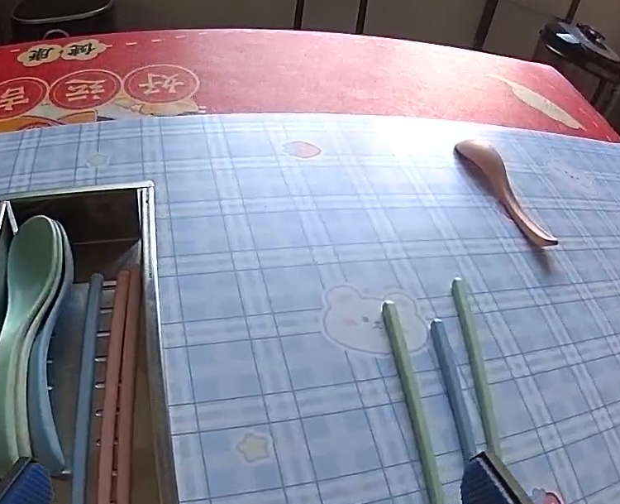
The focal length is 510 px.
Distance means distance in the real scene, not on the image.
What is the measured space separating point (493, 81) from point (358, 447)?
0.532m

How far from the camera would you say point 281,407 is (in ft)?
0.807

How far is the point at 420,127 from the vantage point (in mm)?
472

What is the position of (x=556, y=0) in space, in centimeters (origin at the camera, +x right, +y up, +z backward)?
(82.5, 84.2, -139.2)

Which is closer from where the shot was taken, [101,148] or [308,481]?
[308,481]

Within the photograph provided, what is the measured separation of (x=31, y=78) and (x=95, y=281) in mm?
299

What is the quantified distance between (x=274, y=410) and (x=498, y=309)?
0.170m

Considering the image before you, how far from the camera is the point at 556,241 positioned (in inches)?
14.35

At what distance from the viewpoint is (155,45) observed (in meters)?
0.513

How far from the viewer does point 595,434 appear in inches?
10.53

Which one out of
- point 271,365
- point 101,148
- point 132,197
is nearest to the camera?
point 271,365

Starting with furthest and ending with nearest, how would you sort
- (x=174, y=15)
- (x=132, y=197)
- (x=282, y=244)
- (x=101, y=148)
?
(x=174, y=15) → (x=101, y=148) → (x=282, y=244) → (x=132, y=197)

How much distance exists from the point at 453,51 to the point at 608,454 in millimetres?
558

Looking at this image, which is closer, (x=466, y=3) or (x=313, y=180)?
(x=313, y=180)

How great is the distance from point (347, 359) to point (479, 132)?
12.73 inches

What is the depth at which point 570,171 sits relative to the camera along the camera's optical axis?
1.588 ft

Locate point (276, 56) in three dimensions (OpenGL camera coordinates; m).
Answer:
(-0.032, 0.214, -0.528)

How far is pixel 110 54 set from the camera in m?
0.485

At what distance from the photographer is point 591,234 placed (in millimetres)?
412

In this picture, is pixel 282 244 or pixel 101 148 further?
pixel 101 148

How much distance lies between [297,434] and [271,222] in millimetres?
150

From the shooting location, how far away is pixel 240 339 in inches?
10.63

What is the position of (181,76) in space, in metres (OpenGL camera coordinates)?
(-0.121, 0.174, -0.467)
